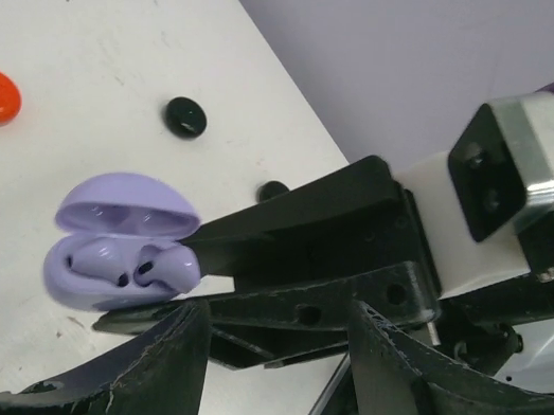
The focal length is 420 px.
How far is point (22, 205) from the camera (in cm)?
34.2
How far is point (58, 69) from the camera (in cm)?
40.2
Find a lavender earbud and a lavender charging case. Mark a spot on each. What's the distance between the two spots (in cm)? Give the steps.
Lavender earbud: at (96, 259), depth ≈ 12.6 cm
Lavender charging case: at (131, 211), depth ≈ 13.1 cm
Offset across the image ≈ 1.8 cm
Depth offset = 13.1 - 12.6 = 0.5 cm
Total distance = sqrt(offset across the image^2 + depth offset^2) = sqrt(1.8^2 + 0.5^2) = 1.9 cm
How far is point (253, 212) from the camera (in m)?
0.173
